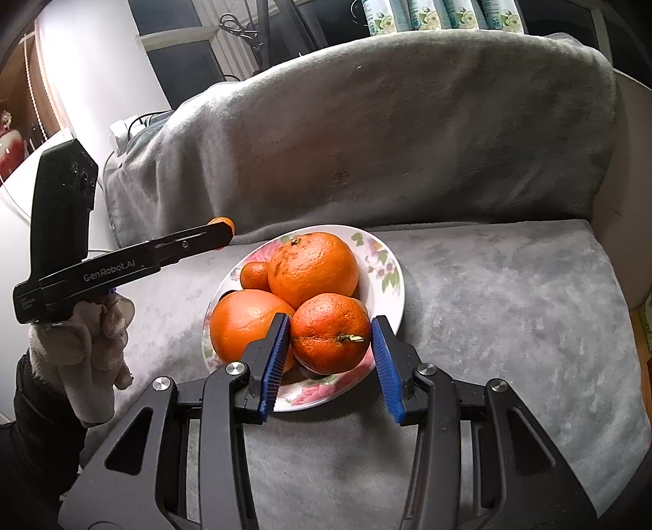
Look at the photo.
* **farther from viewpoint the spot at column 180, row 313 vs the spot at column 437, row 115:** The spot at column 180, row 313.
* **the spot at column 344, row 467 camera depth:** 12 centimetres.
* **camera depth of the spot at column 308, row 260:** 18 centimetres.
* **camera depth of the spot at column 401, row 305:** 16 centimetres.
* **the spot at column 333, row 471 z-depth:** 12 centimetres.
* **the spot at column 431, row 374 z-depth:** 7 centimetres.
